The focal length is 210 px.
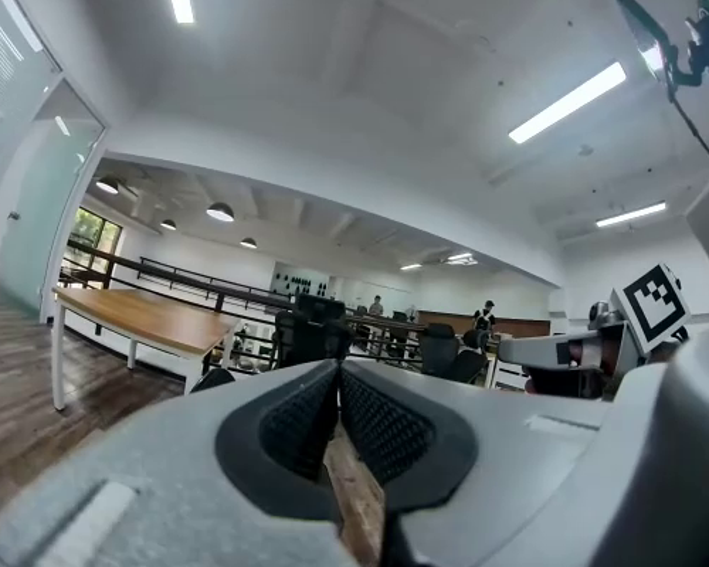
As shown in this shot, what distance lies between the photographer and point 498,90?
1725 millimetres

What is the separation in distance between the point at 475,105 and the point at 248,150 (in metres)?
2.94

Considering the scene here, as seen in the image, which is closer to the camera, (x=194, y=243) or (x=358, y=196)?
(x=358, y=196)

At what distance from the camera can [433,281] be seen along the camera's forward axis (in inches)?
244.02

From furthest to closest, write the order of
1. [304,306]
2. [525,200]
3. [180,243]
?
[180,243], [525,200], [304,306]

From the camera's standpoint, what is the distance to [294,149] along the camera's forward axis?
215.4 centimetres

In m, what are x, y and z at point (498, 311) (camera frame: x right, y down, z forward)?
(3.649, 0.766, 4.976)

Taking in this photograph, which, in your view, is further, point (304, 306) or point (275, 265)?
point (275, 265)

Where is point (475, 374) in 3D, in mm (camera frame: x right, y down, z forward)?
(899, 692, 1458)

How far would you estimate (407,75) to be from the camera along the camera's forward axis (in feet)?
6.26

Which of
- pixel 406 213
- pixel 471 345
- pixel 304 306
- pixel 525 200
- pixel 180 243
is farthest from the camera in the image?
pixel 180 243

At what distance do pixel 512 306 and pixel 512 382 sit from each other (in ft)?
12.78

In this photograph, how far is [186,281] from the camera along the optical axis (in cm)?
181.2

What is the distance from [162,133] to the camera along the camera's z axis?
162.2 centimetres

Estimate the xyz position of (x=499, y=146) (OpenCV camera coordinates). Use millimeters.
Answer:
(2264, -2006, 2548)

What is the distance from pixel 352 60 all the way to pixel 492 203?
3.04m

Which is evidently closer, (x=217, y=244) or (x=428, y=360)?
(x=428, y=360)

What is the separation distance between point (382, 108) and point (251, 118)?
183.5 centimetres

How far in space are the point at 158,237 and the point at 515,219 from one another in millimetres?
8337

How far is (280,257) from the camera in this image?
5272mm

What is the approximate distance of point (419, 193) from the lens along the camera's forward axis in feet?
8.71

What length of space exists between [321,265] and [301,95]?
3.94m

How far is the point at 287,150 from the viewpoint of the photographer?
2126mm
